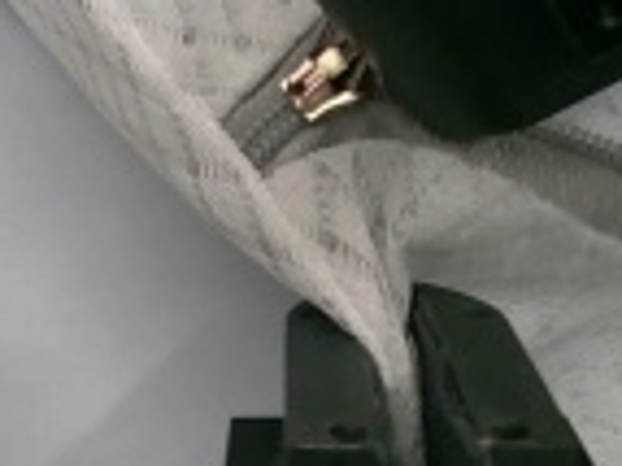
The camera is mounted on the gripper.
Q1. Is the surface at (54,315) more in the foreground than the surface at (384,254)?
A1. no

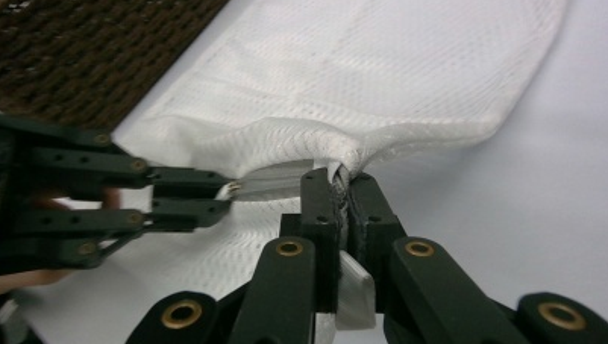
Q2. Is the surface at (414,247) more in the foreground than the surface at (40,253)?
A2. yes

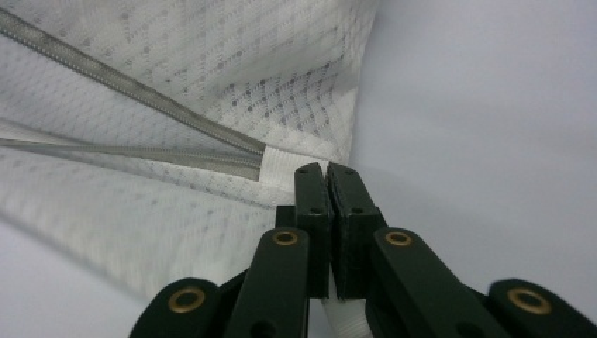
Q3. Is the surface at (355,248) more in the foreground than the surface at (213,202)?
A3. yes

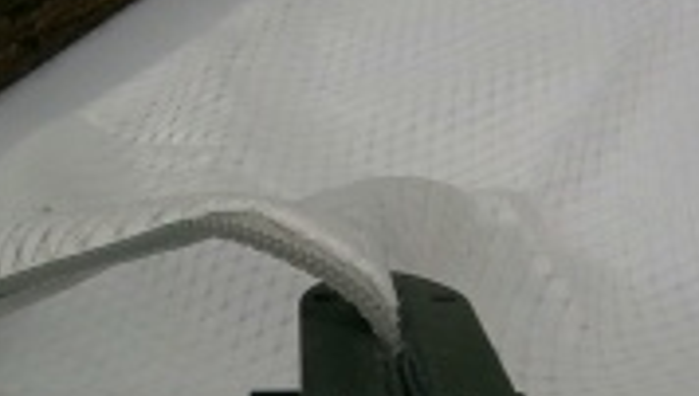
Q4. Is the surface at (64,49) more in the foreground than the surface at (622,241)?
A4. no

